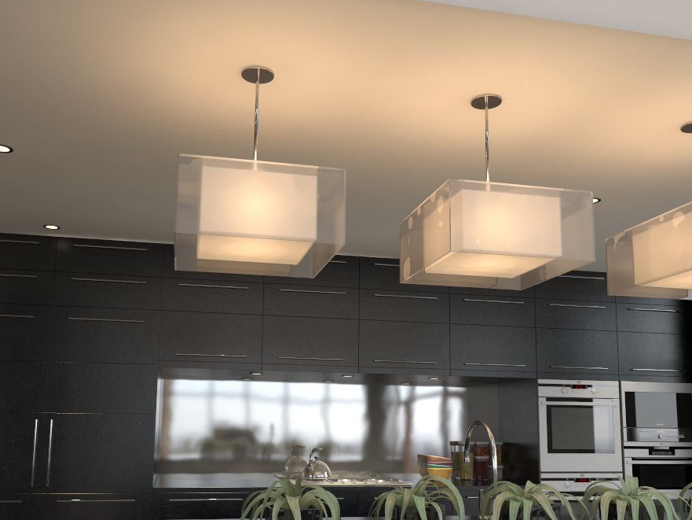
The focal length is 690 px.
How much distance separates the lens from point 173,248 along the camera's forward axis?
4935 mm

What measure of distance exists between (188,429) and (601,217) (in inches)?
133

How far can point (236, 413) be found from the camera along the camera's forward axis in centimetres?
544

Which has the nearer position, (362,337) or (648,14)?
(648,14)

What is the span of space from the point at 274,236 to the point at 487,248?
73 centimetres

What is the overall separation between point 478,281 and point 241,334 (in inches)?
94.6

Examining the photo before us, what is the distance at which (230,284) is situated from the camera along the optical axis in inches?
196

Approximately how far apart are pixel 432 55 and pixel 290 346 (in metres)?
2.89

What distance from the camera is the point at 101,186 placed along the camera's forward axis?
381 centimetres

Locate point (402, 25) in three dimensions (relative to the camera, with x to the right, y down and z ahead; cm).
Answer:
(18, -75, 232)

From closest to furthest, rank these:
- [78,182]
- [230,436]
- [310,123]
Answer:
[310,123] < [78,182] < [230,436]

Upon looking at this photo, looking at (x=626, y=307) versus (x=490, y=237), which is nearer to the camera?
(x=490, y=237)

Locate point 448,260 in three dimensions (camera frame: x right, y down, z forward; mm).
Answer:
(379, 5, 2600)

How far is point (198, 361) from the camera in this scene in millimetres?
4807

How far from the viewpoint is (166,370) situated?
16.5 feet

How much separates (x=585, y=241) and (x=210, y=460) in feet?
12.4

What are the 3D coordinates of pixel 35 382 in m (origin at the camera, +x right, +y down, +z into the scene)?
(-2.07, 0.81, 4.51)

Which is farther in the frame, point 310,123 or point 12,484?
point 12,484

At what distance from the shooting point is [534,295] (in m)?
5.53

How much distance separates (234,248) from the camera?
8.01ft

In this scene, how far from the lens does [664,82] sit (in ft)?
8.82

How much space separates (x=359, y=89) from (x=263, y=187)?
719 mm

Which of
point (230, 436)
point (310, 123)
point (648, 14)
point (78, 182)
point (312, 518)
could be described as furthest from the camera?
point (230, 436)
